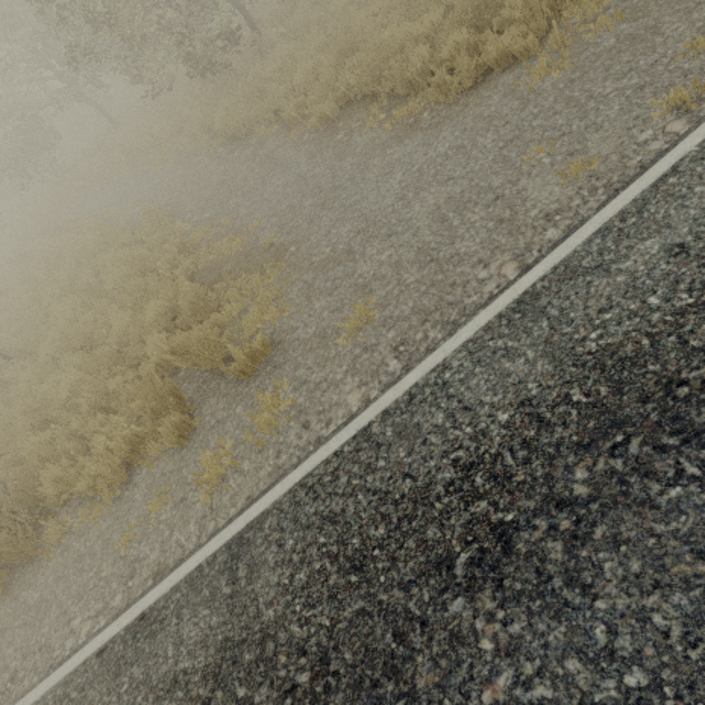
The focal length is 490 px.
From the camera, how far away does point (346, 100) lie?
1059 cm

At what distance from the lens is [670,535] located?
247 cm

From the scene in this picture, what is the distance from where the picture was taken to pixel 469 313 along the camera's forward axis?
15.3ft

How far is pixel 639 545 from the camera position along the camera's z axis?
8.33ft

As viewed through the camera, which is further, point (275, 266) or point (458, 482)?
point (275, 266)

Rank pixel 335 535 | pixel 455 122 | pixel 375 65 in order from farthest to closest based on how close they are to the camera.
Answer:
pixel 375 65, pixel 455 122, pixel 335 535

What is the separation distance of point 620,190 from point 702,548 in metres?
3.19

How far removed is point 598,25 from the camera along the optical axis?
6160 millimetres

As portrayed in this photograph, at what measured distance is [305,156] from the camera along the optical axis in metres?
10.2

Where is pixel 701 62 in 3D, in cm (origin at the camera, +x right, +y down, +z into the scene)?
(346, -286, 477)

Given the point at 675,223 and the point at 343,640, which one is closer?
the point at 343,640

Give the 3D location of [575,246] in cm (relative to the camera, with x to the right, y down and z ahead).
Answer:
(195, -92, 418)

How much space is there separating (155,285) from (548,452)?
871 cm

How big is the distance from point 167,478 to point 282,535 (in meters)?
2.58

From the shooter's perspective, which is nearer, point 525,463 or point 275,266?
point 525,463

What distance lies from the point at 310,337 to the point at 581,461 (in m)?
3.77

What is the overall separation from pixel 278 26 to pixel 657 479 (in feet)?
57.2

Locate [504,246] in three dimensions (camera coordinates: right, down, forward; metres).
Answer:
(1.56, -1.08, 4.95)

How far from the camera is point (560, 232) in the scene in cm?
455

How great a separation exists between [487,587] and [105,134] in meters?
30.5

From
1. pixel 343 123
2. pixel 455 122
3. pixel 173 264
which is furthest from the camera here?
pixel 173 264

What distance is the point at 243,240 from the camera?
953cm

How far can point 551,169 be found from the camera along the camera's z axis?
5.20 meters
